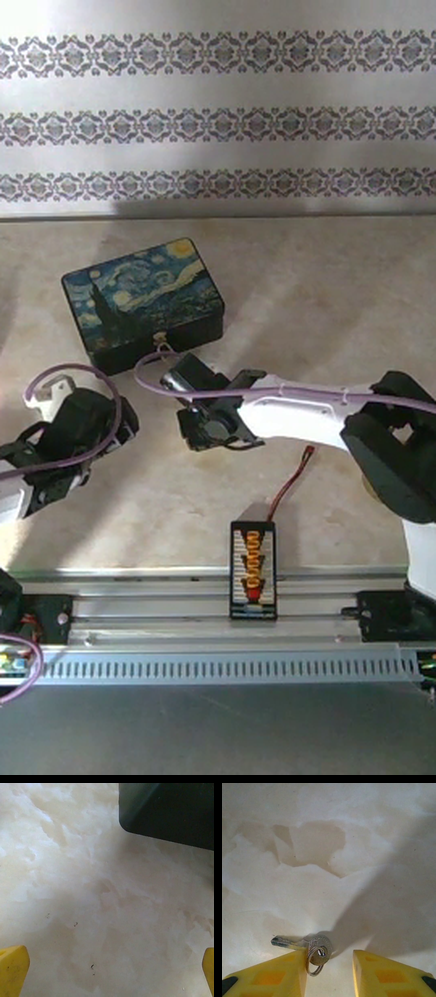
the spot at pixel (145, 825) camera range = 16.9 centimetres
greater camera distance (the spot at pixel (102, 840), the dark-blue box located at (188, 809)) = The spot at pixel (102, 840)
viewer distance to the spot at pixel (84, 934) = 14.6 centimetres
3D distance between the dark-blue box located at (188, 809) and the spot at pixel (31, 976) = 17.9 centimetres
